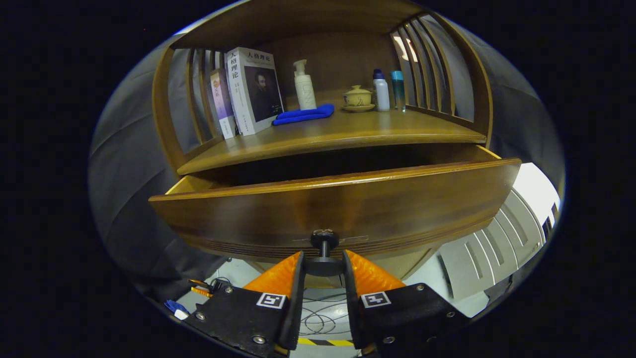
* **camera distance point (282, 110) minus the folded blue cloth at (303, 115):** 70 mm.
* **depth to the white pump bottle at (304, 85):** 334 mm.
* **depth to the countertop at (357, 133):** 187 mm.
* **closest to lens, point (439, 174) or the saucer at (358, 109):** Point (439, 174).
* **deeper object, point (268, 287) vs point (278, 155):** Point (278, 155).
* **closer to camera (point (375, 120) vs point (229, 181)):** Point (375, 120).
